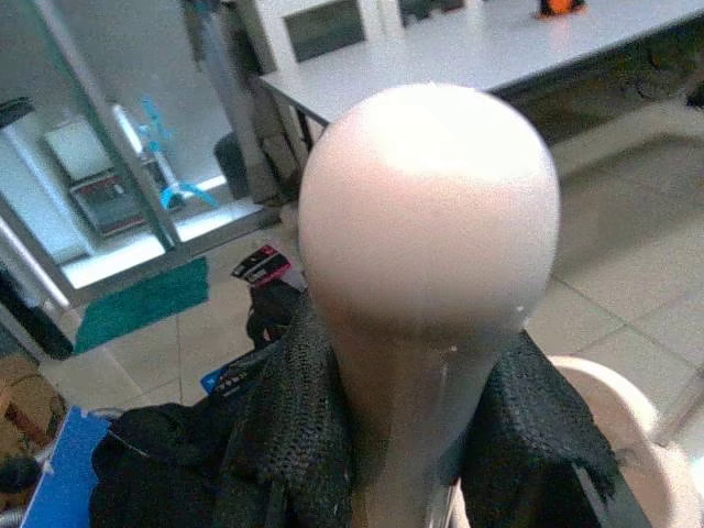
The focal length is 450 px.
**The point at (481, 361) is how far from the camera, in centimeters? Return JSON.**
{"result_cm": 5.7}

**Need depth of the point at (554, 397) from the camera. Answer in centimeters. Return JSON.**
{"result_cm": 6.1}

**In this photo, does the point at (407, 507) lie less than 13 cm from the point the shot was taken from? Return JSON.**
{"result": true}

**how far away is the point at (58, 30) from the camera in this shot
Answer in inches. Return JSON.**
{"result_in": 50.6}

